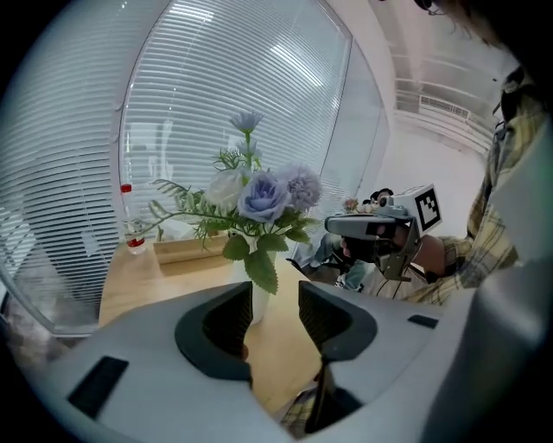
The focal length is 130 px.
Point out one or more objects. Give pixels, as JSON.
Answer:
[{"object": "white vase", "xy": [258, 296]}]

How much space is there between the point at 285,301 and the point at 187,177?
533 millimetres

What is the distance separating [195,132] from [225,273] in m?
0.490

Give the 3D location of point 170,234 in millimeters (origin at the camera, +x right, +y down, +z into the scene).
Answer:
(-332, 44, 343)

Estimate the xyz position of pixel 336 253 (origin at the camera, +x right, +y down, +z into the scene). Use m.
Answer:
(0.604, 0.340, 1.211)

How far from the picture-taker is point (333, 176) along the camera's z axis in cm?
102.1

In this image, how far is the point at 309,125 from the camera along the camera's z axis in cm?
63.5

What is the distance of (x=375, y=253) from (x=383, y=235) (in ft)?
0.139

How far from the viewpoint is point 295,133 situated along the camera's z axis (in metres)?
0.615

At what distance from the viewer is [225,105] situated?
0.371m

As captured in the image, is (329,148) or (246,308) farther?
(329,148)

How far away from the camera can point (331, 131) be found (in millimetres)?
762

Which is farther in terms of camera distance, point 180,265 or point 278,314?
point 180,265

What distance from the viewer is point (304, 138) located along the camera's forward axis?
66.0 cm

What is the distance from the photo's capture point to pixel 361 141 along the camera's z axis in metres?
1.092

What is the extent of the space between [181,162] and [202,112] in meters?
0.190

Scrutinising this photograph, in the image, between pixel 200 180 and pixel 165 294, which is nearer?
pixel 165 294

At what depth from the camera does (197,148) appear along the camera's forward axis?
394 mm
